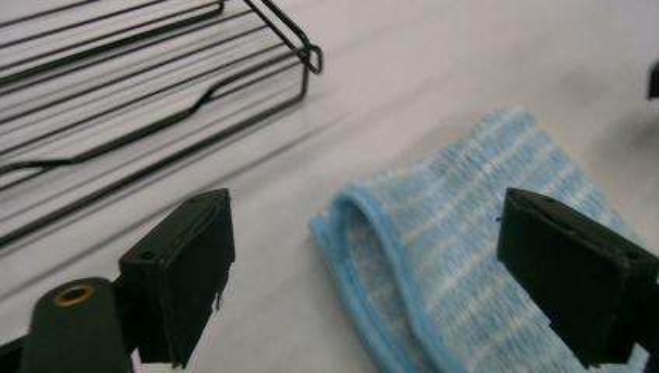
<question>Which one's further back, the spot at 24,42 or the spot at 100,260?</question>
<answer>the spot at 24,42</answer>
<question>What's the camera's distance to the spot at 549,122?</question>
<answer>235mm</answer>
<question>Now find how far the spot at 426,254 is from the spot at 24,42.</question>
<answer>288mm</answer>
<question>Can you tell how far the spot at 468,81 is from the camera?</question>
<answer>248mm</answer>
